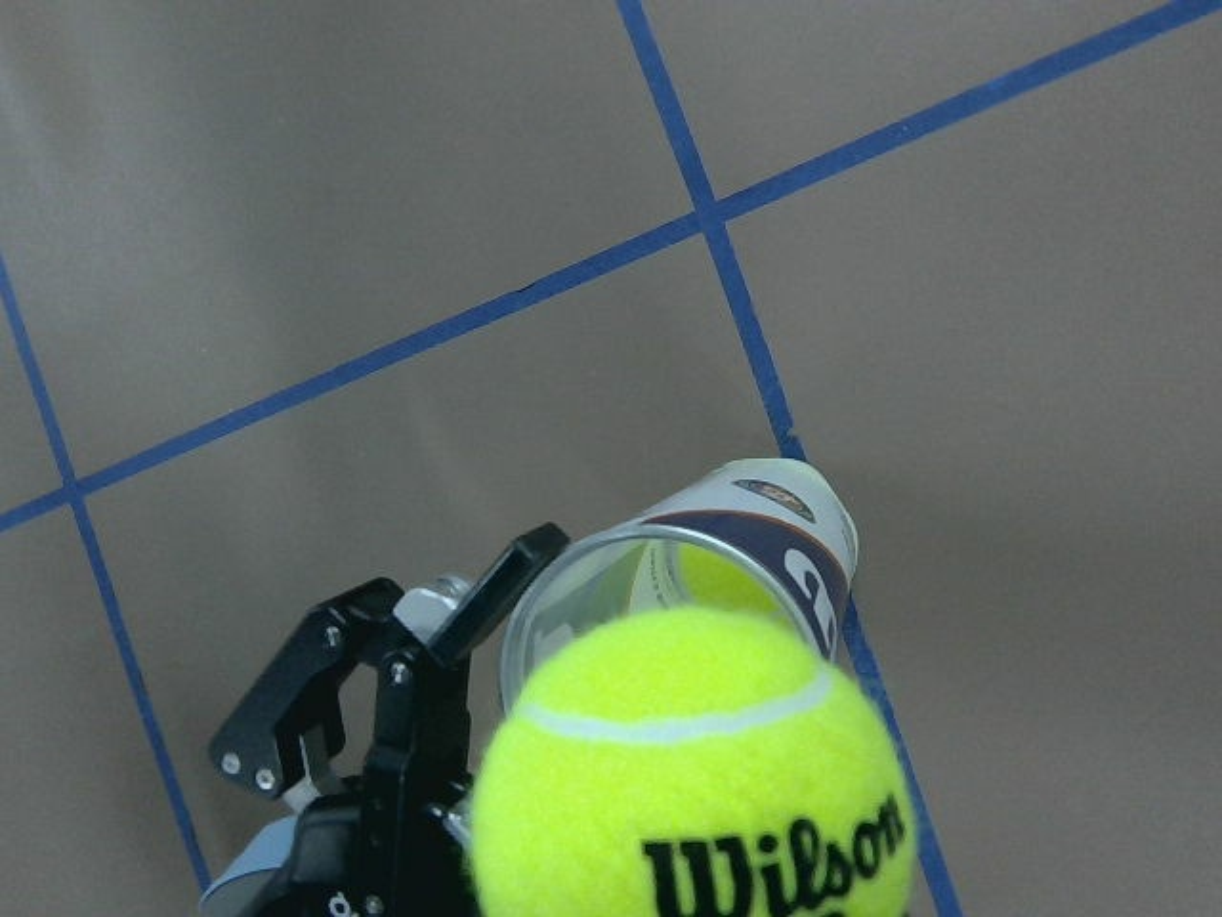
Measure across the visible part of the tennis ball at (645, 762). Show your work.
True size ≈ 5.9 cm
Edge pixels: (484, 762), (896, 762)
Size in pixels = 896 − 484 = 412 px
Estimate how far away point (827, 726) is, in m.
0.112
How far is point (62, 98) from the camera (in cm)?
49.3
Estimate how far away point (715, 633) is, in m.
0.124
